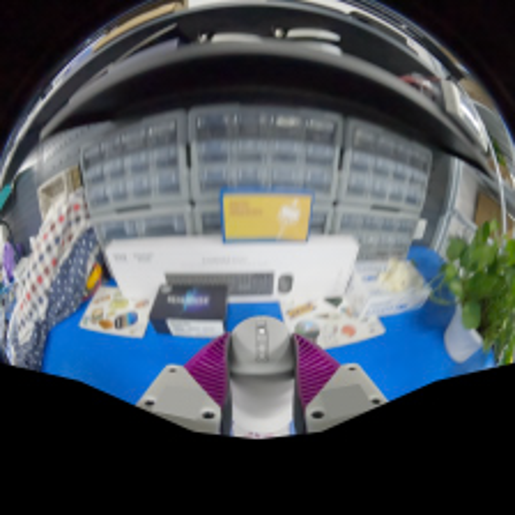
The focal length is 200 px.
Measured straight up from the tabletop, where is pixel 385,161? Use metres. 0.308
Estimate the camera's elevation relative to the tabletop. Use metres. 0.313
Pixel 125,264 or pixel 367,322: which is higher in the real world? pixel 125,264
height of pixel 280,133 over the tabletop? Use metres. 0.330
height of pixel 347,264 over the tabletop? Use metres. 0.094
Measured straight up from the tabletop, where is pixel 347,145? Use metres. 0.323
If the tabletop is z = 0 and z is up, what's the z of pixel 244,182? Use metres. 0.237
